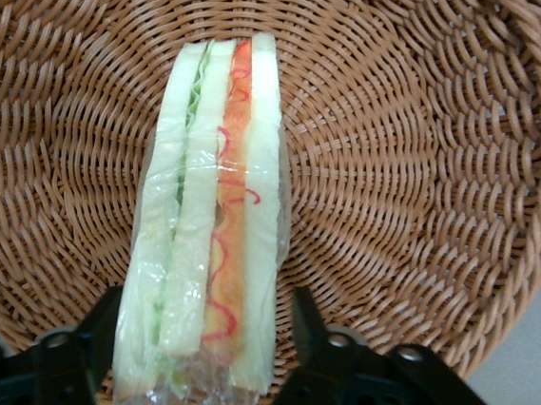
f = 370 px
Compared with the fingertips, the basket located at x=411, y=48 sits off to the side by ten centimetres right.
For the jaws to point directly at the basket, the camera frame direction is up.
